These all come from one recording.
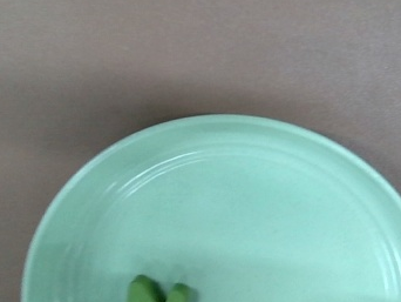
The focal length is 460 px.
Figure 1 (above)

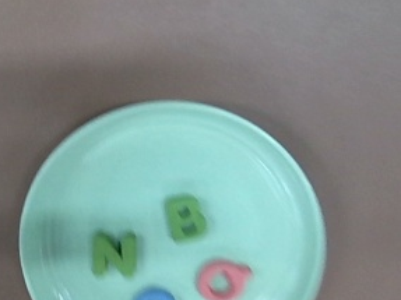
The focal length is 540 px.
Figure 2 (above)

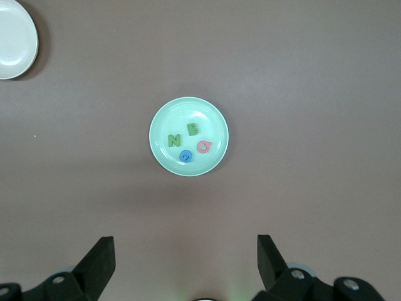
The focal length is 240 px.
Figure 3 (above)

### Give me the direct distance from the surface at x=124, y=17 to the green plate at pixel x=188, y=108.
27.6 centimeters.

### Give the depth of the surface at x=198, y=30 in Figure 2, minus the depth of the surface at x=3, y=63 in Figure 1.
10.9 centimeters.

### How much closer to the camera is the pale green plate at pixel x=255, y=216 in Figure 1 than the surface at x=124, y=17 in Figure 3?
37.8 centimeters.

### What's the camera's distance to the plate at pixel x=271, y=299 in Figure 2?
37.2 centimeters.

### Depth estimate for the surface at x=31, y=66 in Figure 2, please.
34.5 centimeters.

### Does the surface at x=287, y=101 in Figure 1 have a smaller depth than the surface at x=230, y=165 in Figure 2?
Yes.

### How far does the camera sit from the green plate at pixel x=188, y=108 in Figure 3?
61.5 centimeters.

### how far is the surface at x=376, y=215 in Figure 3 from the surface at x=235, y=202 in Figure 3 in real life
36.8 centimeters.

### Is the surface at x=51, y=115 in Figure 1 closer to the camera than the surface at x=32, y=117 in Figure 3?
Yes.

